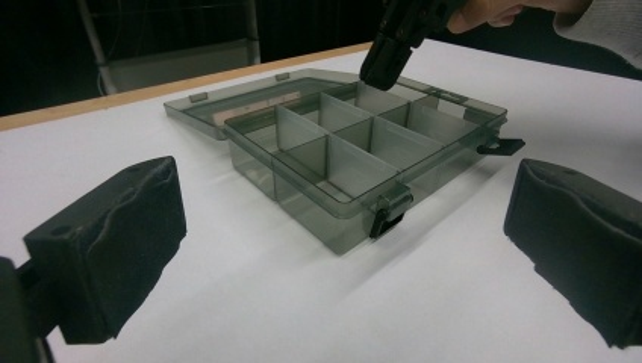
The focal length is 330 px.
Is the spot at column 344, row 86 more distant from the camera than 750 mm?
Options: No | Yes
No
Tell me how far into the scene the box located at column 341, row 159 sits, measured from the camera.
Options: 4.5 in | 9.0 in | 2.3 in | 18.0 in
9.0 in
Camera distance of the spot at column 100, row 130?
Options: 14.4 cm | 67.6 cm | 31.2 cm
31.2 cm
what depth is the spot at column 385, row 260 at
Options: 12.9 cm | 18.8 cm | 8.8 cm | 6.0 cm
18.8 cm
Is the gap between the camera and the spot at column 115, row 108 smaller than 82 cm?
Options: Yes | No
Yes
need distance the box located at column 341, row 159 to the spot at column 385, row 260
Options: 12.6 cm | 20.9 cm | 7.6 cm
7.6 cm
